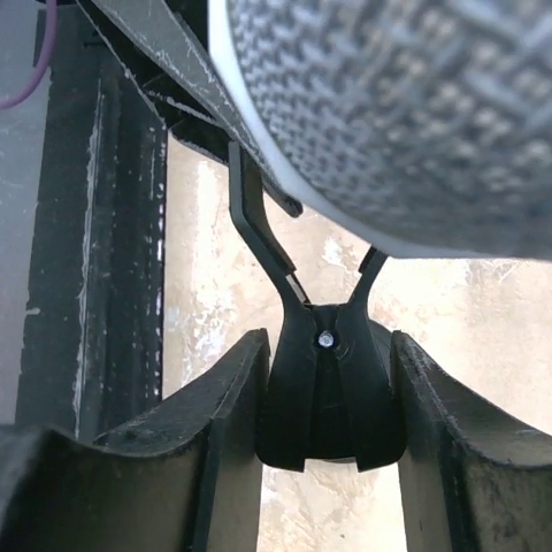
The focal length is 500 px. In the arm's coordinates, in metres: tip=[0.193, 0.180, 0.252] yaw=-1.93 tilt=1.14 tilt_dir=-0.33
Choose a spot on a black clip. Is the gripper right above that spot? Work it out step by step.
Black clip: pixel (331, 419)
Where the gripper would land: (329, 371)
Error right in the image: about 0.002 m
Error up in the image: about -0.015 m
Image right, in the arm's axes = (cos(yaw), sin(yaw)) = (cos(-1.93), sin(-1.93)) = (-0.352, -0.936)
Image up, in the arm's axes = (-sin(yaw), cos(yaw)) = (0.936, -0.352)
Move = error right * image right + error up * image up = 0.002 * (-0.352, -0.936) + (-0.015) * (0.936, -0.352) = (-0.015, 0.003) m
Goal = tip + move = (0.193, 0.180) + (-0.015, 0.003) = (0.178, 0.183) m
Distance to move = sqrt((-0.015)^2 + 0.003^2) = 0.015 m
Lined up (within 0.02 m)? 0.015 < 0.02, so yes
